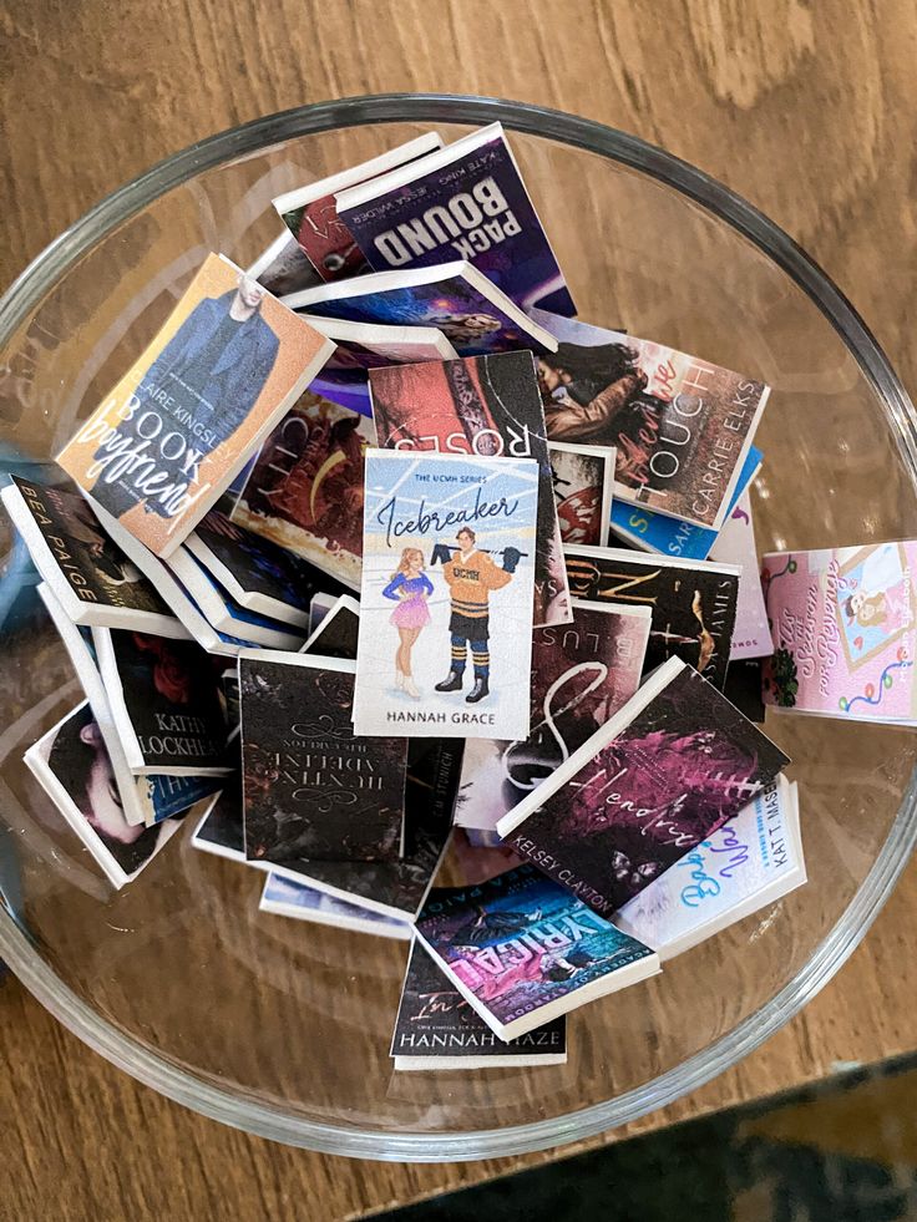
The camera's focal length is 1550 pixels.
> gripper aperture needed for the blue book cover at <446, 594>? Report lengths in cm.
About 2.3 cm
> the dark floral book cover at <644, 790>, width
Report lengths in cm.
About 2.1 cm
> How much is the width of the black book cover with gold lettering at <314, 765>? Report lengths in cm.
About 2.3 cm
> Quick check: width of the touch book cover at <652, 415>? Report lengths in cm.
About 2.2 cm
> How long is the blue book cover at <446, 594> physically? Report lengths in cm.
About 3.8 cm
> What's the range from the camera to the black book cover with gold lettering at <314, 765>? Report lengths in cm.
About 21.5 cm
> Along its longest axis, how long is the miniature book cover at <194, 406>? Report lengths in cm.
About 3.7 cm
